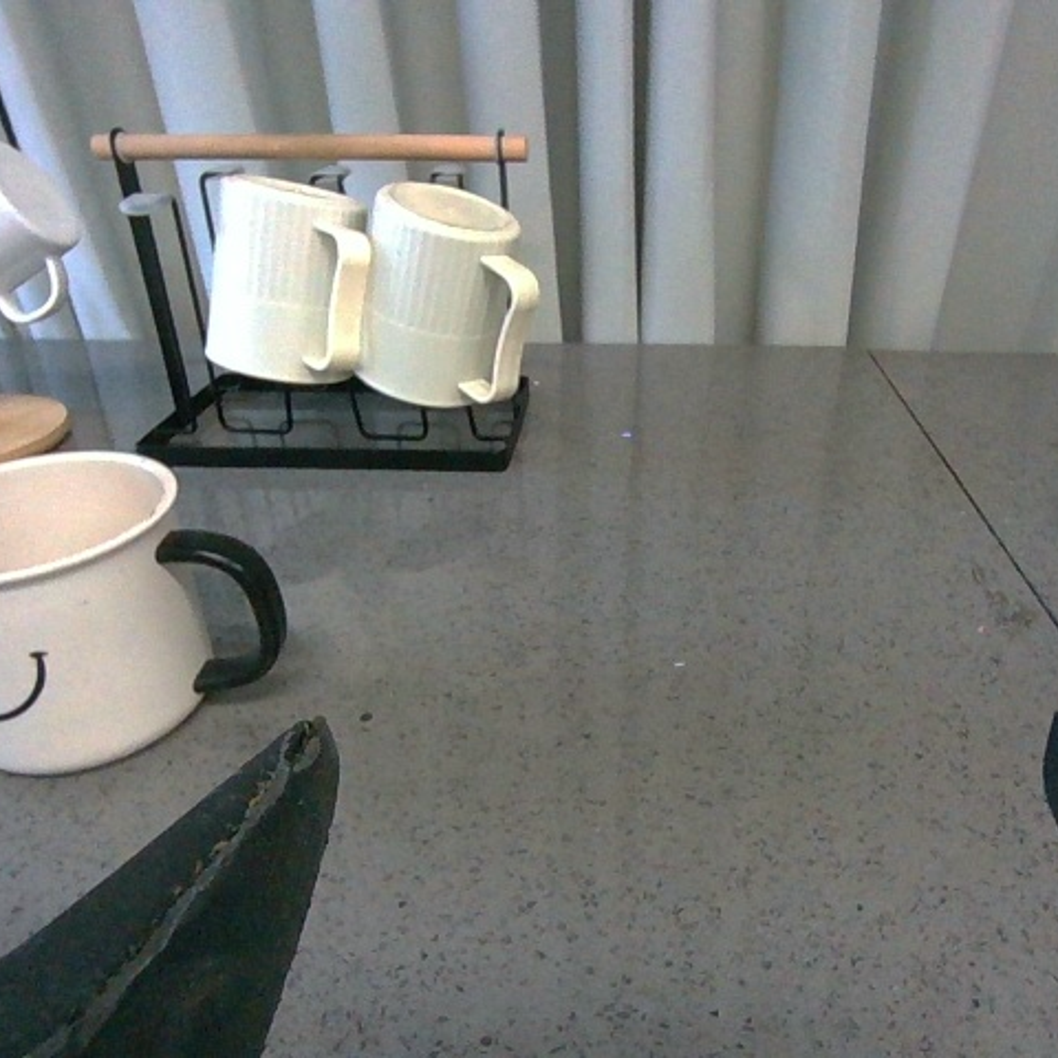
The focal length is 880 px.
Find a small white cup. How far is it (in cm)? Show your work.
Location: (281, 274)
Opposite edges: (279, 380), (295, 183)
Apparent span = sqrt((295 - 279)^2 + (380 - 183)^2) = 198 px
Physical span ≈ 10.3 cm
Depth = focal length * physical span / apparent span = 880 * 10.3 / 198 = 45.8 cm
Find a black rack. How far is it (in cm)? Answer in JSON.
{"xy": [236, 419], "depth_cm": 59.1}
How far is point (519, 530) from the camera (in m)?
0.465
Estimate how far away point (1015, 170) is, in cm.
70.0
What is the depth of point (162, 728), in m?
0.317
